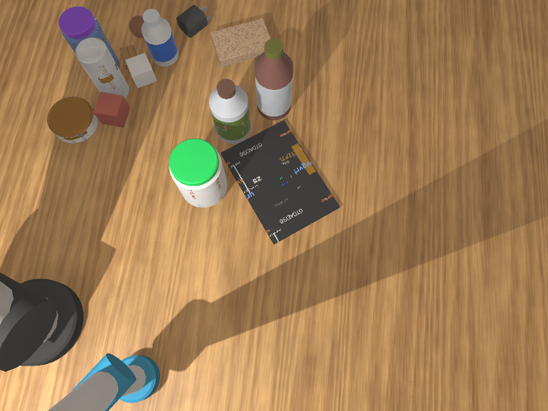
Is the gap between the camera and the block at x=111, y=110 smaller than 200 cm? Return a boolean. true
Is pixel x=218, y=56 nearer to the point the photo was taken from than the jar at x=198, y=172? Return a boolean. false
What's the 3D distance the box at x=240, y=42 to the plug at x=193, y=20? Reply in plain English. Around 10.2 cm, point to point.
